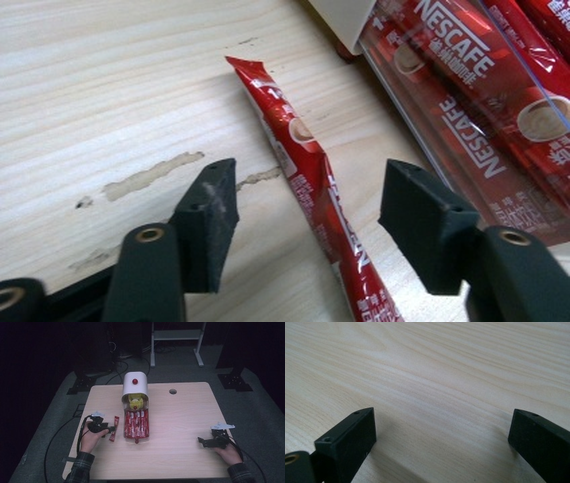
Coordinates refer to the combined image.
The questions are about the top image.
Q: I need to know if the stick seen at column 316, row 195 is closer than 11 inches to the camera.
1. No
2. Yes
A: 2.
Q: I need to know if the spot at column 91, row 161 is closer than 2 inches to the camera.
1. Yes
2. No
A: 2.
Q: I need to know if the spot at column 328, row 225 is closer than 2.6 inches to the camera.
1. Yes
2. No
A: 2.
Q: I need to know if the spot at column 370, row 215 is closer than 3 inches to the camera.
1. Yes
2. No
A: 2.
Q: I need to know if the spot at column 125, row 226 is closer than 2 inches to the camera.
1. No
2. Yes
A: 1.
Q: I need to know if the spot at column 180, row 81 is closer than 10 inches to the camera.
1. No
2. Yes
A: 2.
